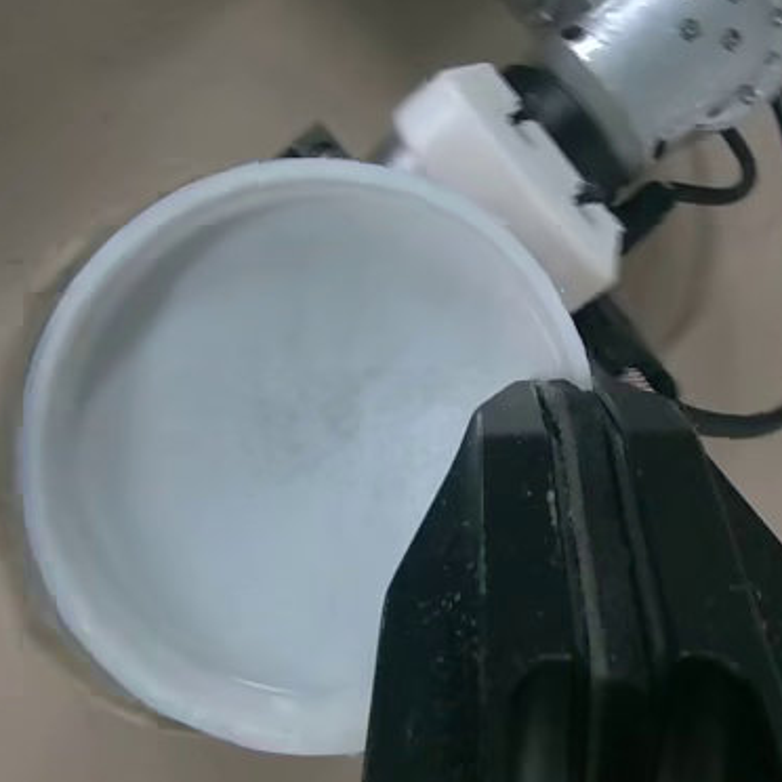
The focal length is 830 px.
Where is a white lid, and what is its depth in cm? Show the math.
Position in the image: (263, 373)
Edge pixels: (115, 677), (424, 183)
Apparent size = √((424 − 115)² + (677 − 183)²) = 583 px
Physical size ≈ 6.3 cm
Depth = focal length × physical size ÷ apparent size = 830 × 6.3 ÷ 583 = 9.0 cm
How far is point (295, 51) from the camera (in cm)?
24.4
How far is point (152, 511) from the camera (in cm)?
9.5
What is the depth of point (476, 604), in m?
0.061
